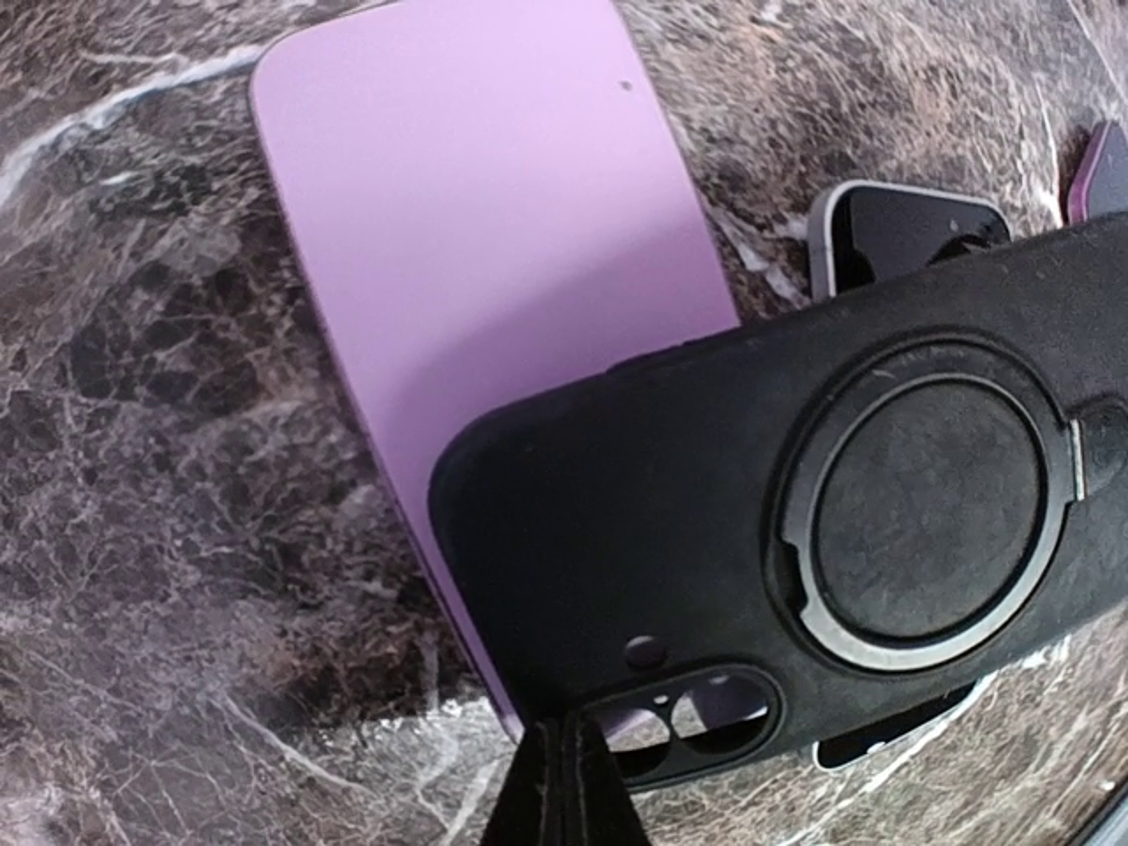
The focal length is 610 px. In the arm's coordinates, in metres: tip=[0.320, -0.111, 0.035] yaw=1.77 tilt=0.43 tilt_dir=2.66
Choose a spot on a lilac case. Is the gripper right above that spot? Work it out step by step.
Lilac case: pixel (499, 228)
Where the gripper would land: (533, 686)
Gap right in the picture ≈ -0.006 m
Gap up in the picture ≈ 0.086 m
Picture right, in the arm's axes = (cos(yaw), sin(yaw)) = (cos(1.77), sin(1.77)) = (-0.198, 0.980)
Picture up, in the arm's axes = (-sin(yaw), cos(yaw)) = (-0.980, -0.198)
Move = gap right · picture right + gap up · picture up = -0.006 · (-0.198, 0.980) + 0.086 · (-0.980, -0.198) = (-0.083, -0.023) m
Goal = tip + move = (0.320, -0.111) + (-0.083, -0.023) = (0.237, -0.134) m
Length of the move = √((-0.083)² + (-0.023)²) = 0.086 m
Lined up (within 0.02 m)? 0.086 ≥ 0.02, so no
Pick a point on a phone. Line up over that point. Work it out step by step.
Phone: pixel (871, 230)
Where the gripper would land: (533, 686)
Gap right in the picture ≈ 0.074 m
Gap up in the picture ≈ 0.092 m
Picture right, in the arm's axes = (cos(yaw), sin(yaw)) = (cos(1.77), sin(1.77)) = (-0.198, 0.980)
Picture up, in the arm's axes = (-sin(yaw), cos(yaw)) = (-0.980, -0.198)
Move = gap right · picture right + gap up · picture up = 0.074 · (-0.198, 0.980) + 0.092 · (-0.980, -0.198) = (-0.105, 0.054) m
Goal = tip + move = (0.320, -0.111) + (-0.105, 0.054) = (0.215, -0.057) m
Length of the move = √((-0.105)² + 0.054²) = 0.118 m
Lined up already (within 0.02 m)? 0.118 ≥ 0.02, so no
